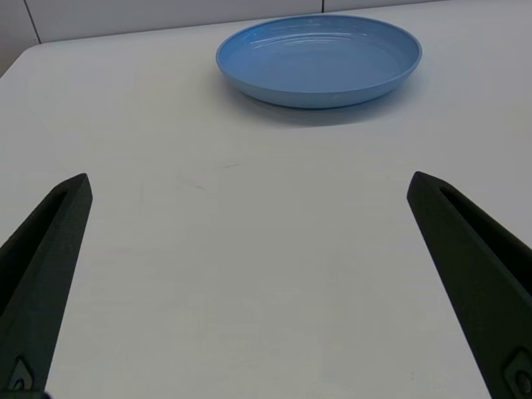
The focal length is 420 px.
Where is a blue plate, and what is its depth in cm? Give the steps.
Location: (320, 61)
Opposite edges: (217, 61), (418, 61)
Span in pixels = 418 − 217 = 201 px
True span ≈ 19.6 cm
Depth = focal length × true span ÷ span in pixels = 420 × 19.6 ÷ 201 = 41.0 cm
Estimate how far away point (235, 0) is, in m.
0.572
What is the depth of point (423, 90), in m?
0.395
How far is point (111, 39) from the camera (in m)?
0.582
